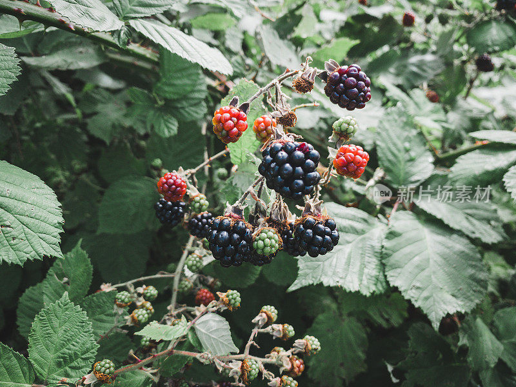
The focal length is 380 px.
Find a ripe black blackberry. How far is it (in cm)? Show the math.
Position in the image: (290, 168)
Edges: (262, 152), (317, 183)
Span in the image = √((317 − 262)² + (183 − 152)²) = 63 px
Physical span ≈ 2.1 cm
Depth = focal length × physical span ÷ span in the image = 380 × 2.1 ÷ 63 = 12.7 cm
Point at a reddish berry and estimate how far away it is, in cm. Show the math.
Position in the image: (229, 124)
Edges: (226, 143), (232, 106)
Span in the image = √((232 − 226)² + (143 − 106)²) = 37 px
Physical span ≈ 1.4 cm
Depth = focal length × physical span ÷ span in the image = 380 × 1.4 ÷ 37 = 14.4 cm
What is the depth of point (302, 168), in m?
0.129
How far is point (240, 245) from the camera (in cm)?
13.6
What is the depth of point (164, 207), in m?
0.179
